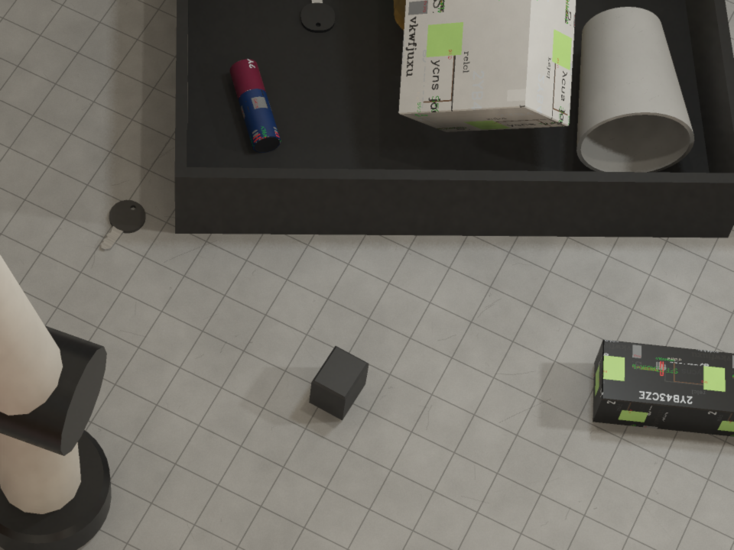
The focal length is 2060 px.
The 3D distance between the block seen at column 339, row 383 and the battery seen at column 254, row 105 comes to 0.8 feet.
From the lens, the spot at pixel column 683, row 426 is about 4.6 feet away.
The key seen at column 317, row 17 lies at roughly 5.1 feet from the camera.
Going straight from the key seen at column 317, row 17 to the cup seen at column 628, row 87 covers 0.8 feet.
